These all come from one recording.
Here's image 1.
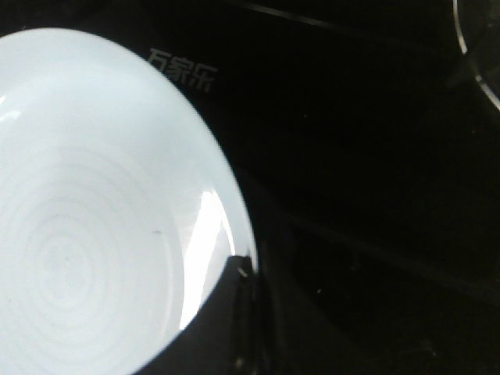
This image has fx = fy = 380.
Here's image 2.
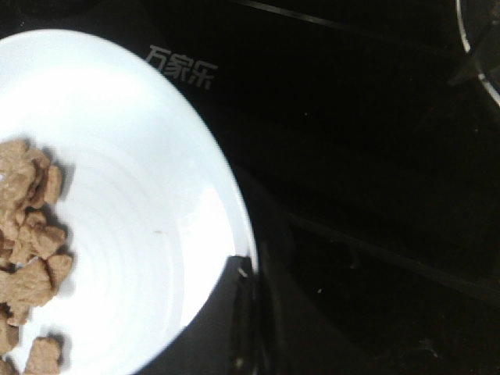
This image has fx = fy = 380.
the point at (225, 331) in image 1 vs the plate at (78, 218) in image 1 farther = the plate at (78, 218) in image 1
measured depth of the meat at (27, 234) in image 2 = 15cm
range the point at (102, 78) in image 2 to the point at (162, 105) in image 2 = 3cm
